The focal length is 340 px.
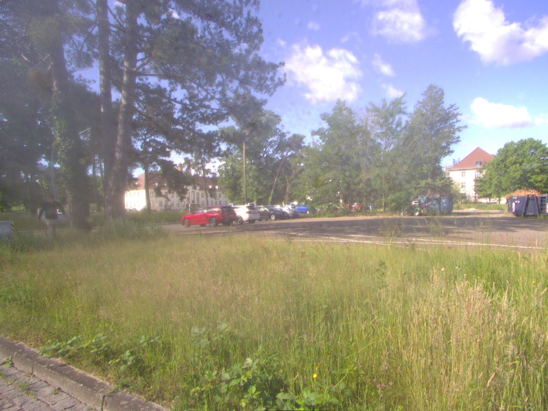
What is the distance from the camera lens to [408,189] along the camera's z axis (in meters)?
28.1

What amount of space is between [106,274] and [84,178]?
9.12 m

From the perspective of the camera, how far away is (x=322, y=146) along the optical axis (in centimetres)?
3471

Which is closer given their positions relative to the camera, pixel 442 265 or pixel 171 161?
pixel 442 265

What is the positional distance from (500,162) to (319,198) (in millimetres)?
51737

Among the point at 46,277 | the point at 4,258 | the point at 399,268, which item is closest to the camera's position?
the point at 399,268

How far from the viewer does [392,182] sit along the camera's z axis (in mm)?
28085

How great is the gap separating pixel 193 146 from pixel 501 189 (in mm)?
68751

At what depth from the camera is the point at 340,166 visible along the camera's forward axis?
34.7 meters

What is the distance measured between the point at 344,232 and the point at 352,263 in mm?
8623

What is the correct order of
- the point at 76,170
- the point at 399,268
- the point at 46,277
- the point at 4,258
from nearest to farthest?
the point at 399,268 < the point at 46,277 < the point at 4,258 < the point at 76,170

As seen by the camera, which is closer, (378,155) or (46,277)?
(46,277)

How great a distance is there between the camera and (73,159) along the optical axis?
44.7 feet

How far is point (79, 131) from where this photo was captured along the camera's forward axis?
45.9ft

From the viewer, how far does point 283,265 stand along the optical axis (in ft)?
19.0

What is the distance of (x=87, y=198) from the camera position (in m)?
13.9

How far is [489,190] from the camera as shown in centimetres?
6636

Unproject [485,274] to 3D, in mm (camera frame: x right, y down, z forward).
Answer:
(2632, 821, 4038)

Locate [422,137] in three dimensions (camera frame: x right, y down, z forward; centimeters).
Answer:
(1302, -568, 2885)

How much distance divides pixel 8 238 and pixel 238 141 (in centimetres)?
1155

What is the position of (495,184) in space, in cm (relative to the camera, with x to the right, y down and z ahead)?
(4566, -418, 6710)

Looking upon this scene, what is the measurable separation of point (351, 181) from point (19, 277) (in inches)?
1149
